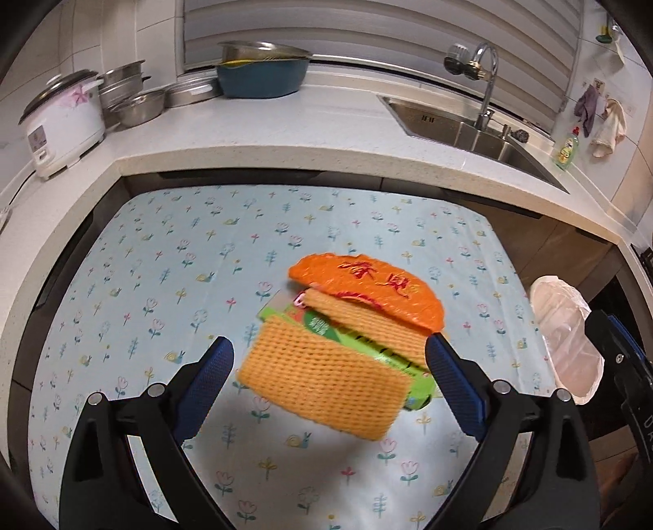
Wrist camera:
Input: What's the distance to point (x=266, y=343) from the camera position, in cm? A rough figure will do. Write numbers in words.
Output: Twenty centimetres.
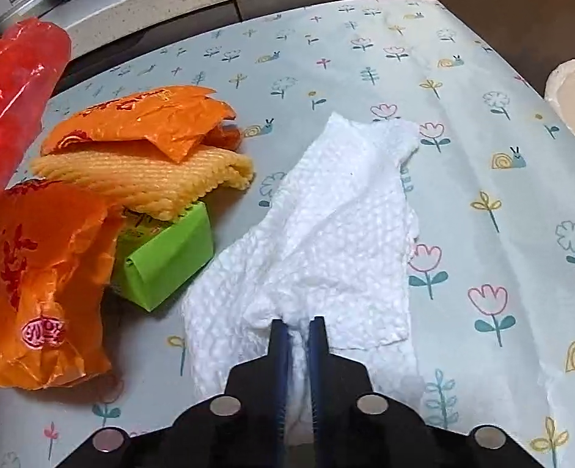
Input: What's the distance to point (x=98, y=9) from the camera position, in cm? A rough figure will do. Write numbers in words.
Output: Thirty-four centimetres.
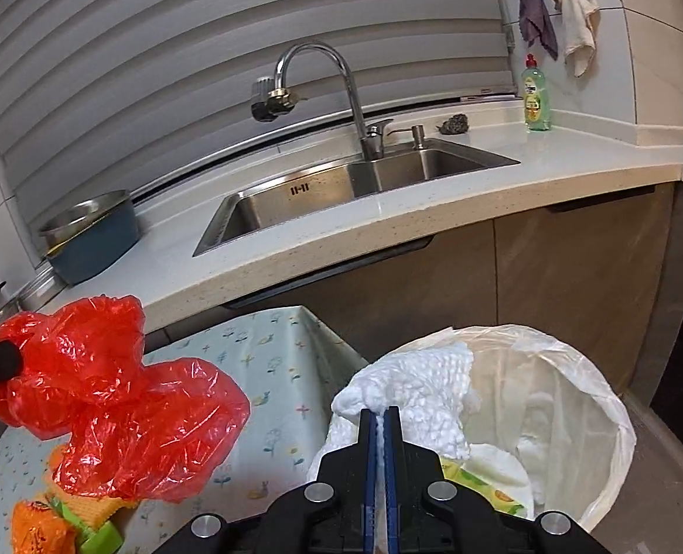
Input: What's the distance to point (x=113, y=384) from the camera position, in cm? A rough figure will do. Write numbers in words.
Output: Eleven centimetres.
